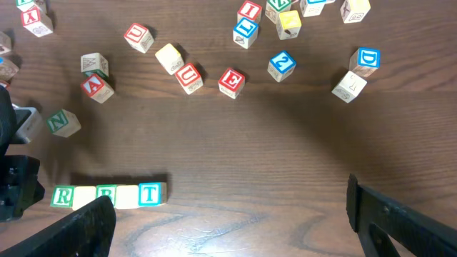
Given the gripper's current pointing direction, how far ahead of the fingertips is the yellow-topped cube at column 288, row 26?
Options: 250 centimeters | 32 centimeters | 126 centimeters | 64 centimeters
32 centimeters
gap between jaw tips and the shell-sided cube at column 350, row 86?
Options: 31 centimeters | 52 centimeters
31 centimeters
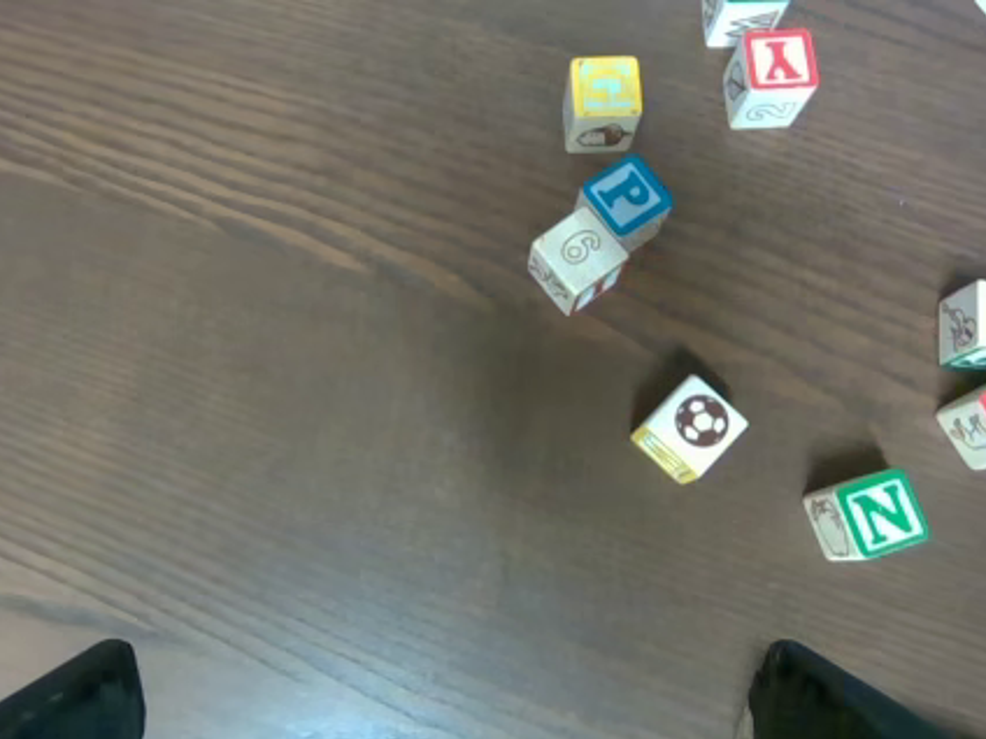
Given the gripper's current pointing direction, how far ahead of the fingertips is the green-lettered cube at column 866, row 514?
Options: 17 centimeters | 10 centimeters
17 centimeters
gap between jaw tips and the shell-sided cube at column 603, row 91?
Options: 8 centimeters | 16 centimeters | 31 centimeters
31 centimeters
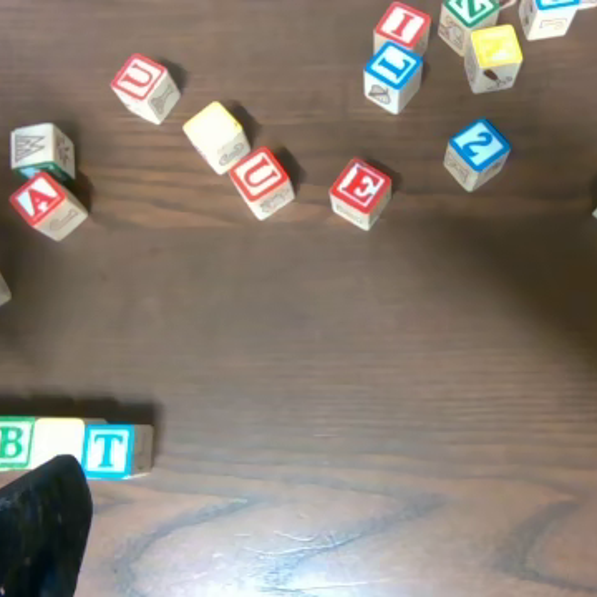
Given the gripper's current pointing direction, how far ahead of the fingertips is the shell-sided cube at column 214, row 133?
Options: 61 centimeters | 30 centimeters
30 centimeters
gap between jaw tips and the yellow-topped cube at column 491, row 60?
Options: 34 centimeters | 71 centimeters
34 centimeters
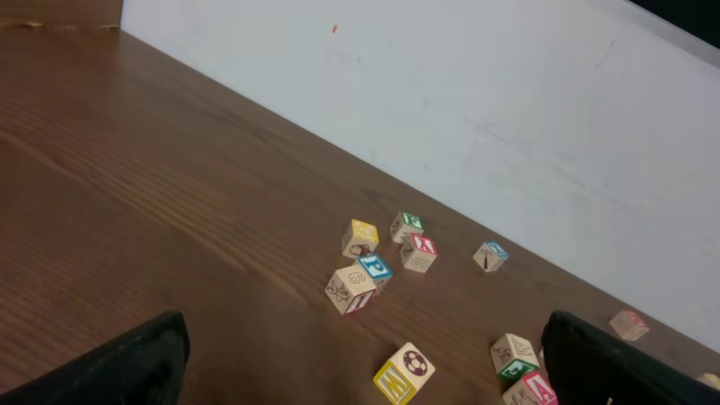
Given the gripper's current pointing direction, how far ahead of the fingertips is the shell-sided cube at column 419, row 251?
Options: 87 centimeters | 28 centimeters | 49 centimeters
28 centimeters
